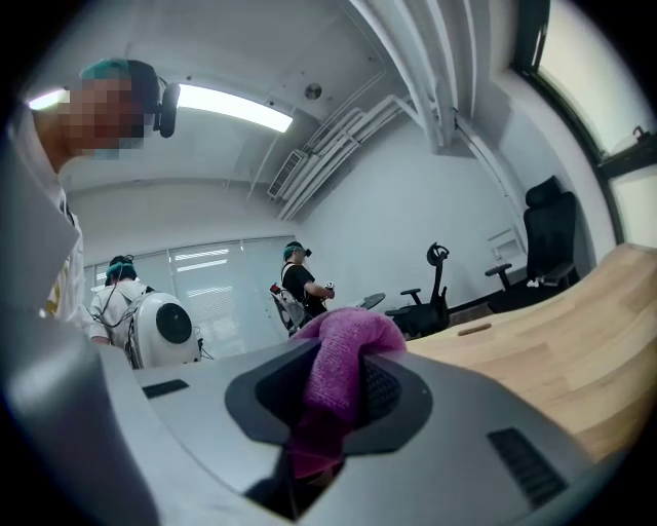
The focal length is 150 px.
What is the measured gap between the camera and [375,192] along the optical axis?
2.119 m

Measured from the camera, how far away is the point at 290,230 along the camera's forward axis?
3.016m

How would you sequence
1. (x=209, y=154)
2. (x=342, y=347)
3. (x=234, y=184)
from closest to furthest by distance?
(x=342, y=347), (x=209, y=154), (x=234, y=184)

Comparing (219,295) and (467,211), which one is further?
(219,295)

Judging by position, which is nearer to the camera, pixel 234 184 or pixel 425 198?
pixel 425 198

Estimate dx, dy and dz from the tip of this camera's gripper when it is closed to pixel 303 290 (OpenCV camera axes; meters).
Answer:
(-0.229, 0.173, 1.170)

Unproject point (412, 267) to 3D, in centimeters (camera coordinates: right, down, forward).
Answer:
(109.5, 5.8, 196.9)

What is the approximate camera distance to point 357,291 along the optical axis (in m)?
2.571

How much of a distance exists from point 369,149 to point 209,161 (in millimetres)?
2411

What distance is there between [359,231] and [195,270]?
2481mm

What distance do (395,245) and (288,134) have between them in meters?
2.297

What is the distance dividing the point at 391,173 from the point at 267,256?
2.328 m

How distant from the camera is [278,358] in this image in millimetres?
71

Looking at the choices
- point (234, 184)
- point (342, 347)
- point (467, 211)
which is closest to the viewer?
point (342, 347)

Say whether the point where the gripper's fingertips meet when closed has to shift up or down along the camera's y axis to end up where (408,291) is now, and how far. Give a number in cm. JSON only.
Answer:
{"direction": "down", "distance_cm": 27.2}

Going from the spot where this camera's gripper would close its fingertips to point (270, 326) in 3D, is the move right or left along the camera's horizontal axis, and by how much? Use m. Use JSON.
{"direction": "left", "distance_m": 0.903}

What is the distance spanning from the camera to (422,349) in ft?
1.510

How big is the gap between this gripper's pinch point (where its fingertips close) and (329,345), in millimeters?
25

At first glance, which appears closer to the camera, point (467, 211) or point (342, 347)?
point (342, 347)

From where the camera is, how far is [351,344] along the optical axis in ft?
0.269

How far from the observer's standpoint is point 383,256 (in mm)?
2208

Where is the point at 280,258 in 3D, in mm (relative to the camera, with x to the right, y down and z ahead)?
(-901, -88, 2678)

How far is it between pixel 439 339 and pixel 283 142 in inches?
113.74

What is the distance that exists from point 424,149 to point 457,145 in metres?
0.425

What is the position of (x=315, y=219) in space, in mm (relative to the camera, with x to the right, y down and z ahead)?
(-309, -858, 2950)

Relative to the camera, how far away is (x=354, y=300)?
263.9 cm

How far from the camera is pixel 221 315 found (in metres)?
1.771
